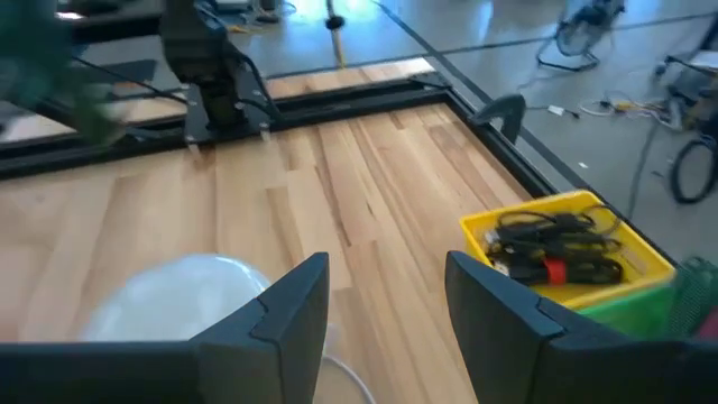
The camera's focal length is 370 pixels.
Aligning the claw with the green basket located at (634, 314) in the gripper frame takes 215 mm right and 131 mm down.
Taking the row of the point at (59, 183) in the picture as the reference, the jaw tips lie below it.
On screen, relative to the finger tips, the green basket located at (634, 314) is lower.
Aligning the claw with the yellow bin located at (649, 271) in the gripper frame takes 252 mm right and 114 mm down.
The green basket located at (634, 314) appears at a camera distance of 292 mm.
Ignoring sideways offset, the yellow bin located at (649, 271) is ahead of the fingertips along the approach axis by 187 mm.
